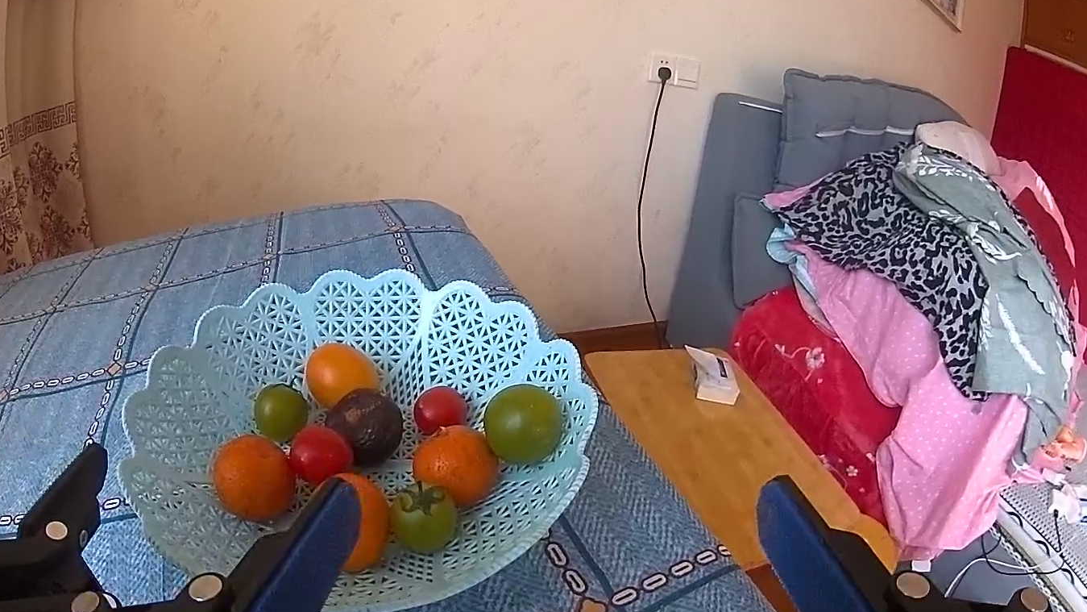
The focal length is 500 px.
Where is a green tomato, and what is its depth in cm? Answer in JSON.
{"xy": [521, 418], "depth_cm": 20.1}
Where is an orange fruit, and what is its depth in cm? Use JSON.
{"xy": [253, 479], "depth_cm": 17.2}
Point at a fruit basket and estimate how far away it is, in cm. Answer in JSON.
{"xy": [423, 337], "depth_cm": 28.4}
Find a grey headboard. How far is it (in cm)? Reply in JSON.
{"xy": [759, 144], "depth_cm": 129.9}
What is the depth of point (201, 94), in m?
0.78
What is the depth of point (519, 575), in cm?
19.1
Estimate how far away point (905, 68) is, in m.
1.48
